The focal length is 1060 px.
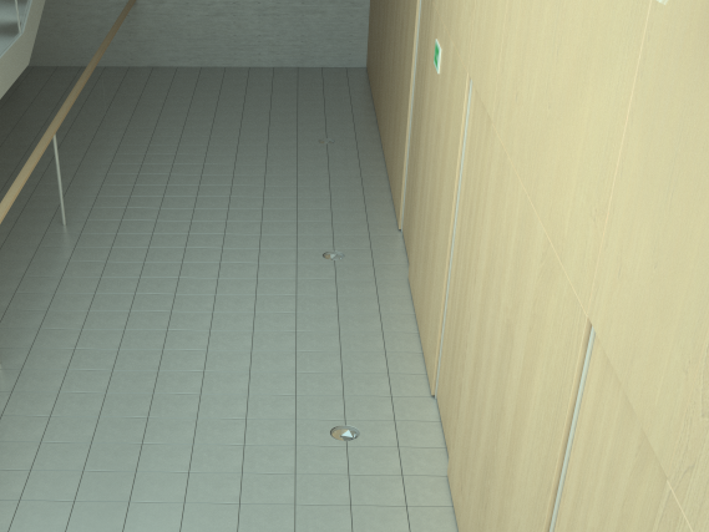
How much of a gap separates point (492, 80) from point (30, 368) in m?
3.74

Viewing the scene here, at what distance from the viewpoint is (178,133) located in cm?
1258

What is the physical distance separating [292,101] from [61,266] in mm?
5419

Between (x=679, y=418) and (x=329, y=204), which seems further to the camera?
(x=329, y=204)

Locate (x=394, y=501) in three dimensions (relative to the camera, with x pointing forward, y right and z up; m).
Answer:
(6.09, 0.25, -1.33)

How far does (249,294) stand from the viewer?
28.5 ft

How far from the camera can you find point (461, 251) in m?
6.52

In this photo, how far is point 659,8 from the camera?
3.18 m

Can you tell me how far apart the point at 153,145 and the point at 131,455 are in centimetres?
629

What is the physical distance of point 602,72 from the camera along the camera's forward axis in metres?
3.69

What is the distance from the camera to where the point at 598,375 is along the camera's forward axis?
3.52 metres

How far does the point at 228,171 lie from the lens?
11444 millimetres

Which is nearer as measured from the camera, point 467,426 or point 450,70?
point 467,426

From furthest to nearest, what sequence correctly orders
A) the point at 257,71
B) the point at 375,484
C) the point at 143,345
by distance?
1. the point at 257,71
2. the point at 143,345
3. the point at 375,484

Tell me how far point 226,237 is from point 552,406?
6.17 meters

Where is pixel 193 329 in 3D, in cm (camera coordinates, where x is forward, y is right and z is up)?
(808, -120, -46)

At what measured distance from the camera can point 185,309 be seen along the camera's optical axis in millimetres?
8392

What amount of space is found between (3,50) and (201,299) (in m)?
2.34

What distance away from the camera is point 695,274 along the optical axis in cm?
269

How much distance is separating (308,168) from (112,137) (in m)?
2.39

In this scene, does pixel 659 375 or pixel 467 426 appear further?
pixel 467 426

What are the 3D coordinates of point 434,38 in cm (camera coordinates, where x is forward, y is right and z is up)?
(810, 53, 149)

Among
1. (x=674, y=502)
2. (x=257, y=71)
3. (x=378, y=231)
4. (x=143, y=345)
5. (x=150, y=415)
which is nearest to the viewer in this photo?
(x=674, y=502)
